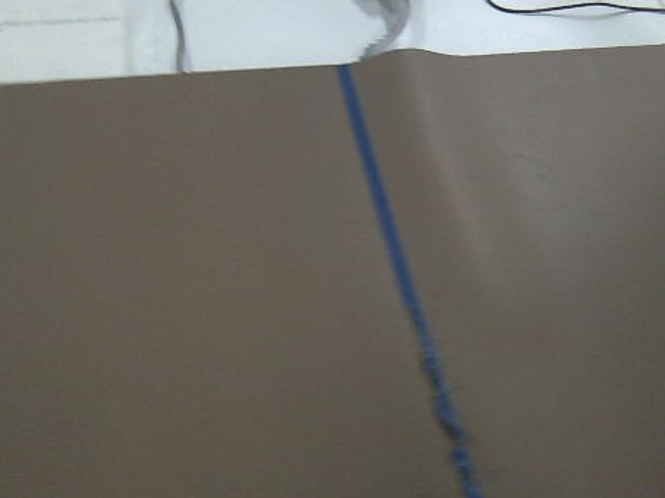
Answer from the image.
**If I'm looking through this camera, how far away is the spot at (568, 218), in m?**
Depth: 0.453 m.

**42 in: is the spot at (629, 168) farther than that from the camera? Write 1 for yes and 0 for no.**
0

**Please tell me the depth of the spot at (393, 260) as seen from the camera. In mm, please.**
It's 428 mm away.

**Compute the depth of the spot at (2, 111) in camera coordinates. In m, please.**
Roughly 0.458 m.

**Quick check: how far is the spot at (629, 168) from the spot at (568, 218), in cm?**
About 7.1 cm, straight-line.

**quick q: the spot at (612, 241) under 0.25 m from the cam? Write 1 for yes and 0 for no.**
0

